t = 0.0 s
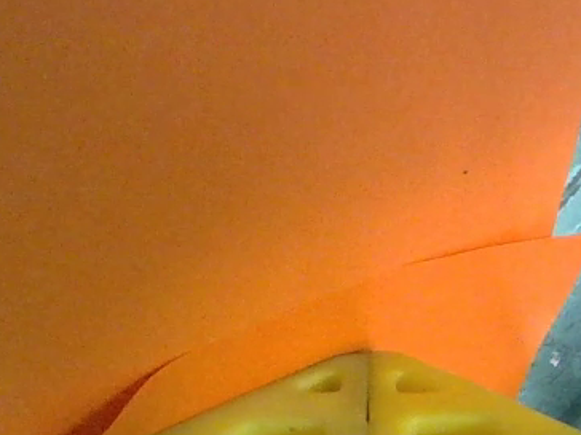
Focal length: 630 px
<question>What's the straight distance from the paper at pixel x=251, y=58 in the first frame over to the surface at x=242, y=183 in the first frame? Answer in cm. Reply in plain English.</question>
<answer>The distance is about 1.4 centimetres.</answer>
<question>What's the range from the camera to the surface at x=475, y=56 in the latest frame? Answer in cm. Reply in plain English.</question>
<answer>The depth is 8.3 centimetres.</answer>
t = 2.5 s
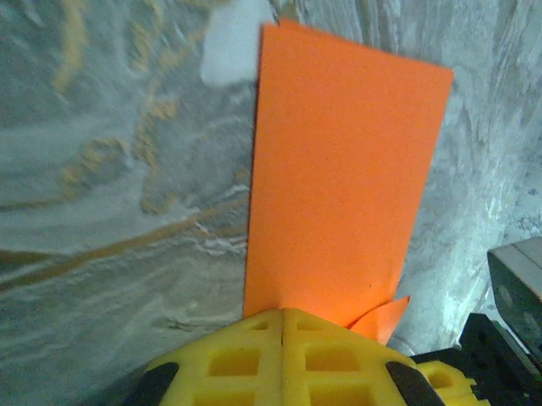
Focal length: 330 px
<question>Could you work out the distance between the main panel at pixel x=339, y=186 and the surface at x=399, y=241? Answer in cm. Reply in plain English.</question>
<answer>roughly 7.2 centimetres</answer>
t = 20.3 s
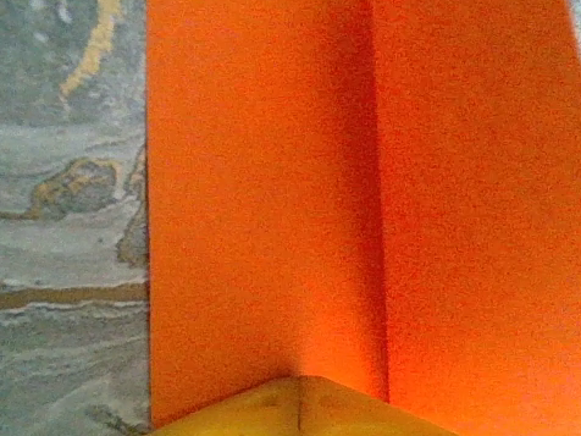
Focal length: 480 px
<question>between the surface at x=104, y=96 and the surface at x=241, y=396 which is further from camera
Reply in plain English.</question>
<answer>That would be the surface at x=241, y=396.</answer>
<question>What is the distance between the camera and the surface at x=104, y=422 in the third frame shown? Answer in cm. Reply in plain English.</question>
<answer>It's 6.8 centimetres away.</answer>
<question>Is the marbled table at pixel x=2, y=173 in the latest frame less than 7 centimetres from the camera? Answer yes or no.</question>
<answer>yes</answer>
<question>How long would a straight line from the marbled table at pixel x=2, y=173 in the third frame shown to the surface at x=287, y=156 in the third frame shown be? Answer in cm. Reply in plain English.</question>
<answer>About 3.8 centimetres apart.</answer>
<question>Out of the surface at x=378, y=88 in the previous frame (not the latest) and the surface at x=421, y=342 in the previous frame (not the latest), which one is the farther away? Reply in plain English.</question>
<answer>The surface at x=421, y=342 in the previous frame (not the latest) is further.</answer>
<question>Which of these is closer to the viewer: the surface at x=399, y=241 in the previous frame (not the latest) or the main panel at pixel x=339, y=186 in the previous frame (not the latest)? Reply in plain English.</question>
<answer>The nearer one is the main panel at pixel x=339, y=186 in the previous frame (not the latest).</answer>
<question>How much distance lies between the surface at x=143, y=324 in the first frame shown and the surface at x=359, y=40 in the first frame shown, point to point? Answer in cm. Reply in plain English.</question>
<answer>About 3.8 centimetres apart.</answer>
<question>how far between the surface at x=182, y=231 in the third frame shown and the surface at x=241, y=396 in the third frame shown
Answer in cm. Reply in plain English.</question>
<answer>Straight line: 3.3 centimetres.</answer>
